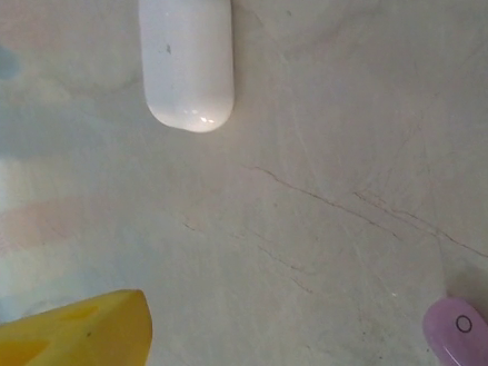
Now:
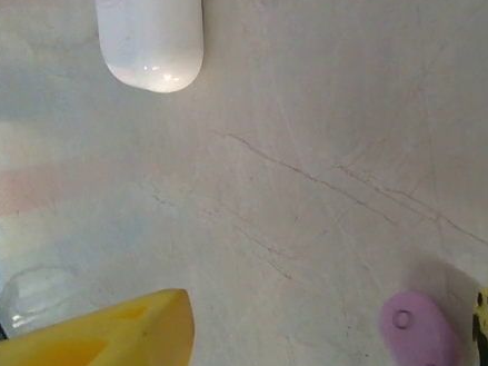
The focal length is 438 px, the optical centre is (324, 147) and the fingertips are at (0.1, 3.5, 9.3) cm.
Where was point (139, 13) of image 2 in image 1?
[182, 67]
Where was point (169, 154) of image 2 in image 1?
[200, 185]
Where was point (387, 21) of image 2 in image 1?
[391, 74]
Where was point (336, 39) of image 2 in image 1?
[349, 87]
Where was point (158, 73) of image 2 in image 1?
[196, 116]
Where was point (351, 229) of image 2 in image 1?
[365, 246]
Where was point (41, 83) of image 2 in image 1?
[76, 123]
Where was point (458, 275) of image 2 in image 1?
[455, 280]
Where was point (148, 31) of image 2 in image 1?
[189, 82]
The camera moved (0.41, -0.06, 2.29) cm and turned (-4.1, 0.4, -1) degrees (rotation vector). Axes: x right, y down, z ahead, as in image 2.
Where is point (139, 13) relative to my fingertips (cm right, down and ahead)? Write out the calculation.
In image 1: (182, 67)
Lens distortion: small
Corrected for the turn = (182, 67) rotated by (4.1, -0.4, 1) degrees = (178, 31)
Shift in x = 178 - 139 = 39 px
Pixels from centre = 178 - 324 = -146 px
Depth = (focal length × move right - pixels from centre × move ahead) / shift = (438 × 0.41 - (-146) × 2.29) / 39 = (179.58 - (-334.34)) / 39 = 513.92 / 39 = 13.2 cm
Right of the camera = (x - centre x) × depth / focal length = (139 - 324) × 13.2 / 438 = -5.6 cm
Down from the camera = (y - centre y) × depth / focal length = (13 - 147) × 13.2 / 438 = -4.0 cm
From the fingertips = (right, down, depth) - fingertips = (-5.6, -4.0, 13.2) - (0.1, 3.5, 9.3) = (-5.7, -7.5, 3.9) cm
Between the fingers? no
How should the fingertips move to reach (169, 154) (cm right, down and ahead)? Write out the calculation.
In image 1: (200, 185)
Lens distortion: small
Corrected for the turn = (200, 185) rotated by (4.1, -0.4, 1) degrees = (197, 151)
Shift in x = 197 - 169 = 28 px
Pixels from centre = 197 - 324 = -127 px
Depth = (focal length × move right - pixels from centre × move ahead) / shift = (438 × 0.41 - (-127) × 2.29) / 28 = (179.58 - (-290.83)) / 28 = 470.41 / 28 = 16.8 cm
Right of the camera = (x - centre x) × depth / focal length = (169 - 324) × 16.8 / 438 = -5.9 cm
Down from the camera = (y - centre y) × depth / focal length = (154 - 147) × 16.8 / 438 = 0.3 cm
From the fingertips = (right, down, depth) - fingertips = (-5.9, 0.3, 16.8) - (0.1, 3.5, 9.3) = (-6.0, -3.2, 7.5) cm
Between the fingers? no
